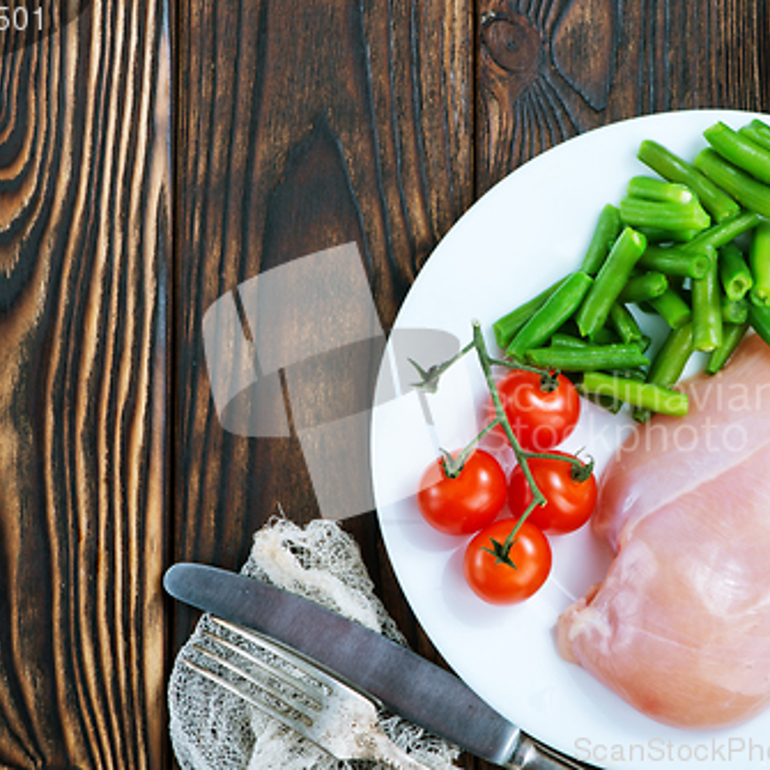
Query: Tell me the distance from the viewpoint to the raw chicken fillet.
1) 44.2 cm
2) 20.9 cm
Result: 1)
Query: Jaw opening for the cherry tomato located at 504,573?
1) 7.5 cm
2) 4.9 cm
3) 11.5 cm
4) 3.2 cm
Result: 4)
Query: Could a parallel gripper set to 2 cm close around the green bean located at 587,357?
1) Yes
2) No
Result: 1)
Query: Is the red cherry tomato on vine located at 463,495 small enough across to fit a 5.9 cm opening?
1) Yes
2) No
Result: 1)
